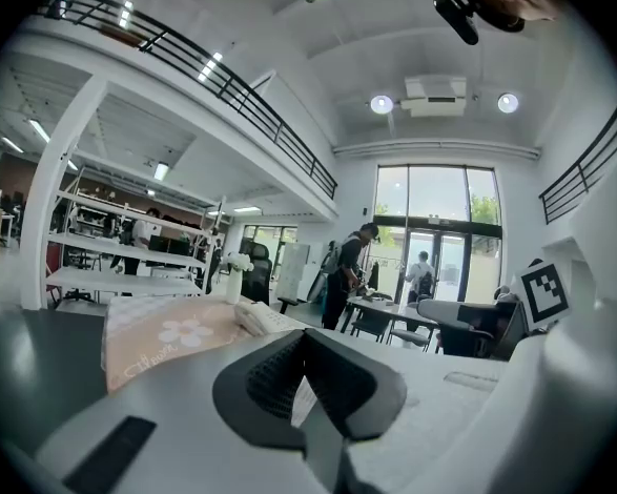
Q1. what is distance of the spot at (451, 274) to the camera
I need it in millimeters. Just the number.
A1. 3062

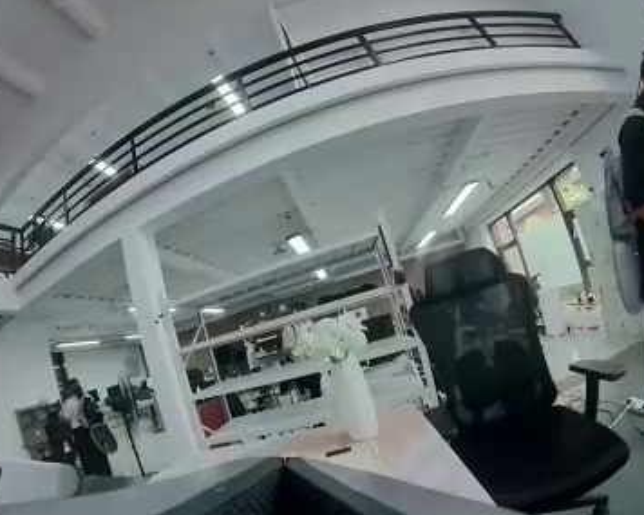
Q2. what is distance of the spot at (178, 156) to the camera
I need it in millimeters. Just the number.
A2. 2138

